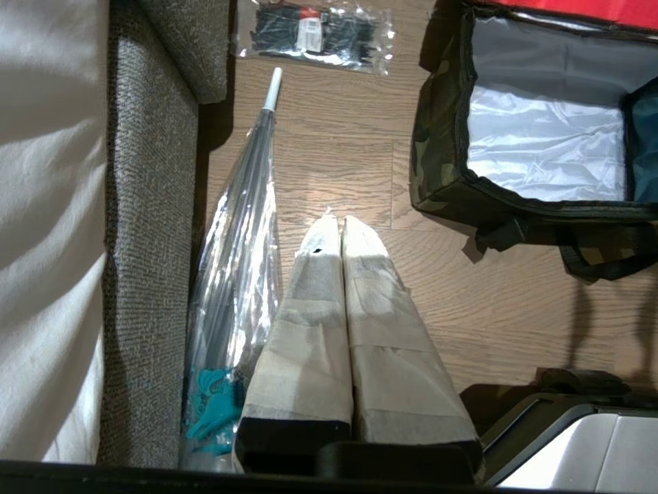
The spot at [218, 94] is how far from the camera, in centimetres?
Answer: Around 51.3 cm.
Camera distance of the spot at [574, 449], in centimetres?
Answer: It's roughly 38.6 cm from the lens.
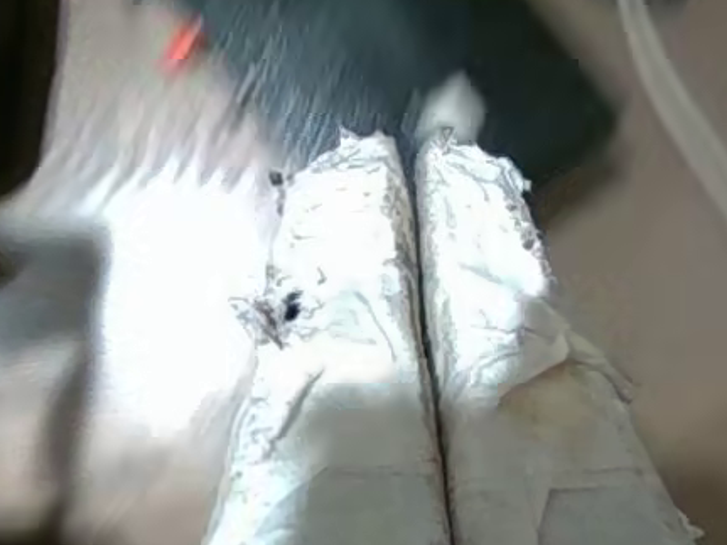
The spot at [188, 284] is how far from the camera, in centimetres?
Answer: Around 73.2 cm.
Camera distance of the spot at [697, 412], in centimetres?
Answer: It's roughly 71.9 cm from the lens.
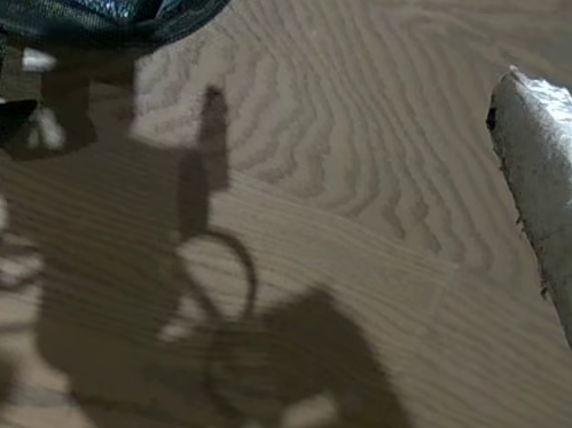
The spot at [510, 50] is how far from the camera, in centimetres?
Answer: Around 52.8 cm.
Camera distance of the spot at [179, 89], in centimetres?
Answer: It's roughly 45.0 cm from the lens.
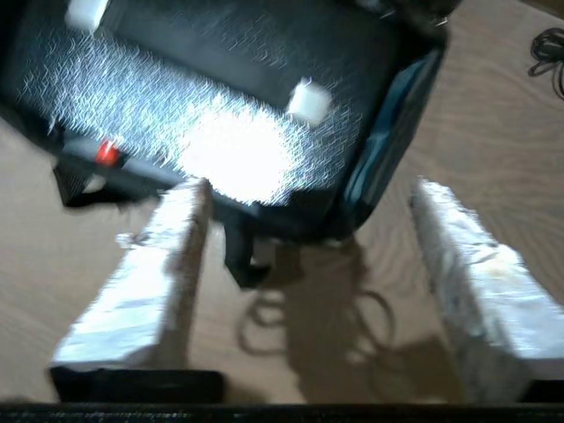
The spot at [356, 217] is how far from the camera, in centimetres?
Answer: Around 26.0 cm.
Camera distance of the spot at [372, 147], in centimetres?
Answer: It's roughly 27.3 cm from the lens.
